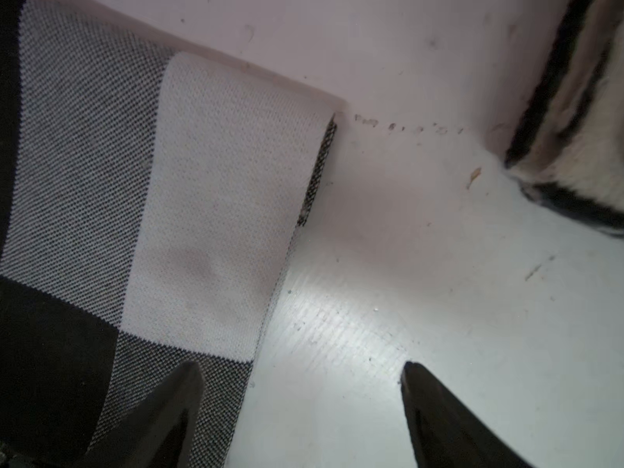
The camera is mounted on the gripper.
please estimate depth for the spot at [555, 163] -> 3.8 in.
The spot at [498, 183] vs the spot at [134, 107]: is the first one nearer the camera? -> Nope.
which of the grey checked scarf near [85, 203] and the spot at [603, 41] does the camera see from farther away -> The grey checked scarf near [85, 203].
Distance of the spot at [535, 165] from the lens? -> 4.1 in.
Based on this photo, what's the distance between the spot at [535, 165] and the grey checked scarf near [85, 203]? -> 7.6 in.
